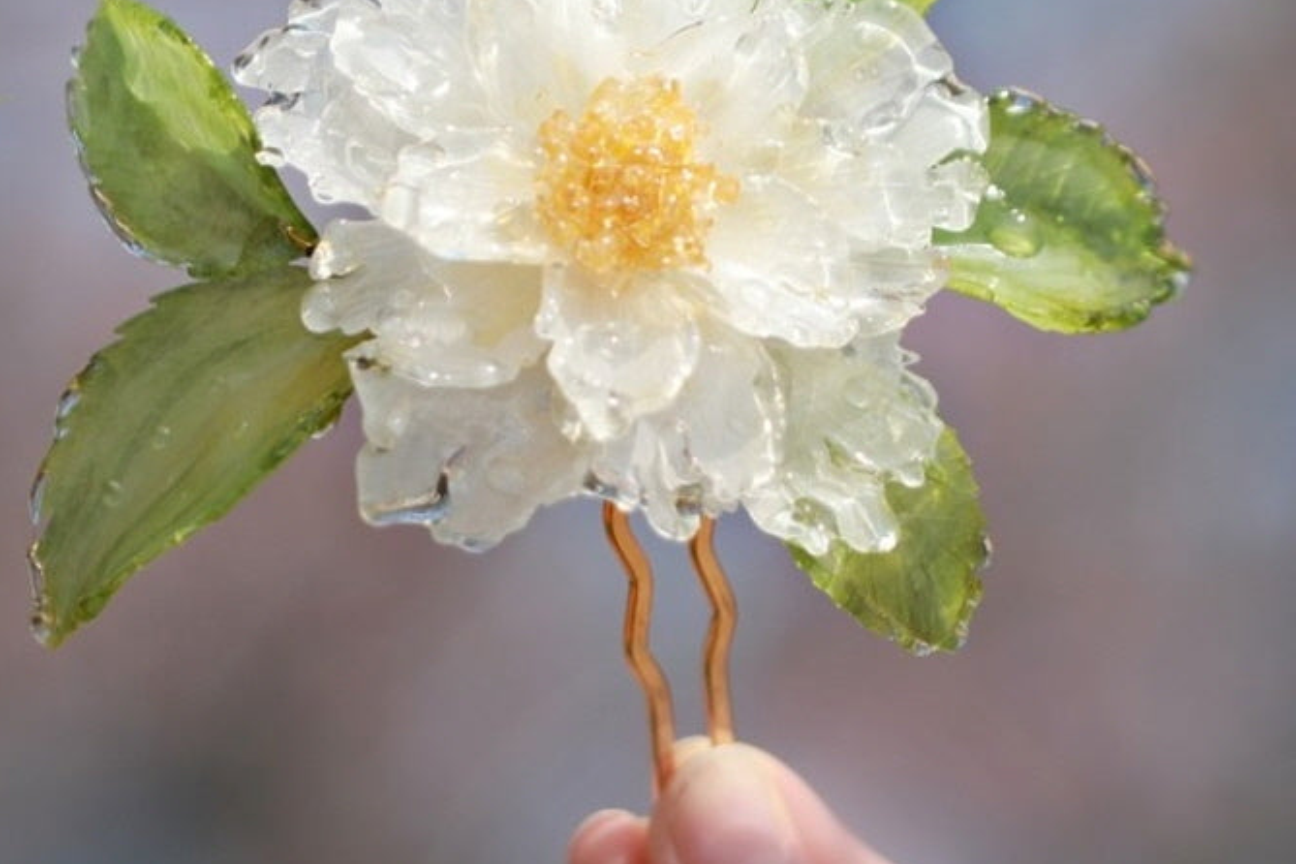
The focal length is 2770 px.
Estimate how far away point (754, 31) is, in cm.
24.8
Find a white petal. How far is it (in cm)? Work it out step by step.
Pixel: (462, 456)
Edges: (365, 444), (584, 469)
Size in pixels = √((584 − 365)² + (469 − 444)²) = 220 px
Physical size ≈ 1.9 cm
Depth = focal length × physical size ÷ size in pixels = 2770 × 1.9 ÷ 220 = 23.9 cm
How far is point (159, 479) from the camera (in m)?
0.25
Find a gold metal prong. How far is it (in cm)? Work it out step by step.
Pixel: (642, 642)
Edges: (611, 502), (665, 785)
Size in pixels = √((665 − 611)² + (785 − 502)²) = 288 px
Physical size ≈ 3.0 cm
Depth = focal length × physical size ÷ size in pixels = 2770 × 3.0 ÷ 288 = 28.9 cm
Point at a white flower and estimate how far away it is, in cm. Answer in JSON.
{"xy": [620, 210], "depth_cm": 24.1}
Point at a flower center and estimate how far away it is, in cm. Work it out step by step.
Pixel: (628, 179)
Edges: (601, 84), (655, 268)
Size in pixels = √((655 − 601)² + (268 − 84)²) = 192 px
Physical size ≈ 1.7 cm
Depth = focal length × physical size ÷ size in pixels = 2770 × 1.7 ÷ 192 = 24.5 cm
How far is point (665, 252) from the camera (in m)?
0.24
